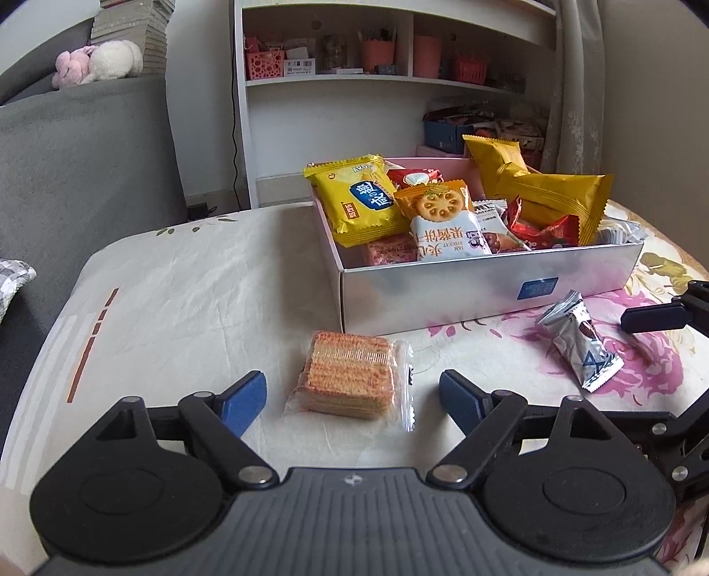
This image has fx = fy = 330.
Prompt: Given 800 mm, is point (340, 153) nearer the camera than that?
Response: no

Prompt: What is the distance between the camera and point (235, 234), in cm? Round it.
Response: 28

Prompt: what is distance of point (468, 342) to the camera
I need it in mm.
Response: 181

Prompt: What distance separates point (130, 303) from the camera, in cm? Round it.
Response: 20

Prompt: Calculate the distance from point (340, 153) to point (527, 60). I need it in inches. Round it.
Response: 32

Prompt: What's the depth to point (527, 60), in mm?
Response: 817

